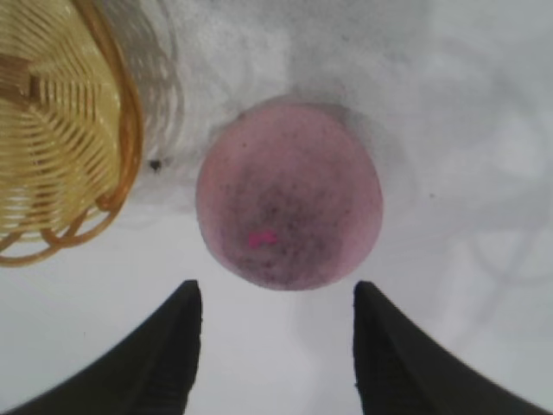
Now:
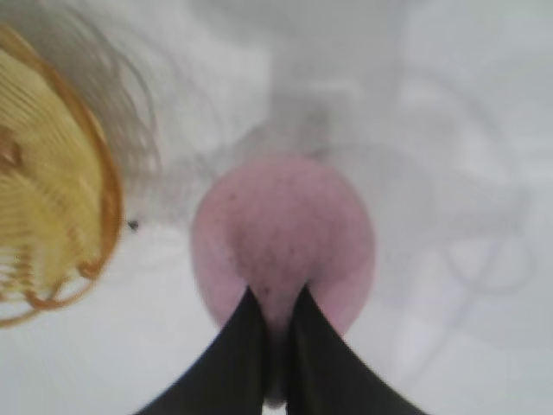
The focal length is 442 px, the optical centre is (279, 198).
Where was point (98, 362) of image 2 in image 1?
[118, 313]
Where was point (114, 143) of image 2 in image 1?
[134, 76]
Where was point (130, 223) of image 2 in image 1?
[152, 163]
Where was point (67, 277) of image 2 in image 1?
[86, 216]
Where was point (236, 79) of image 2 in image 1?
out of view
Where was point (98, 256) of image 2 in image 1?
[117, 191]
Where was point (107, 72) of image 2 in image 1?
out of view
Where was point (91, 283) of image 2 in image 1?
[110, 220]
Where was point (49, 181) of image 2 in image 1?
[67, 115]
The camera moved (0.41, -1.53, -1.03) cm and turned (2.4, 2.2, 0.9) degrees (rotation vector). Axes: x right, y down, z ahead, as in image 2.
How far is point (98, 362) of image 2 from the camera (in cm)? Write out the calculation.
Same point in image 1: (118, 313)
Lens distortion: small
With the camera's turn undone = (118, 313) rotated by (-2.4, -2.2, -0.9) degrees = (98, 338)
Parallax in y = 338 - 362 = -24 px
Pixels from centre = 338 - 198 = 140 px
Depth = (focal length · move down - pixels from centre · move ahead) / parallax = (442 · (-1.53) - 140 · (-1.03)) / (-24) = (-676.26 - (-144.2)) / (-24) = -532.06 / (-24) = 22.2 cm
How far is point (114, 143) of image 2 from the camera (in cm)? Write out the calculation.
Same point in image 1: (134, 76)
Lens distortion: small
With the camera's turn undone = (134, 76) rotated by (-2.4, -2.2, -0.9) degrees = (115, 97)
Parallax in y = 97 - 143 = -46 px
Pixels from centre = 97 - 198 = -101 px
Depth = (focal length · move down - pixels from centre · move ahead) / parallax = (442 · (-1.53) - (-101) · (-1.03)) / (-46) = (-676.26 - 104.03) / (-46) = -780.29 / (-46) = 17.0 cm
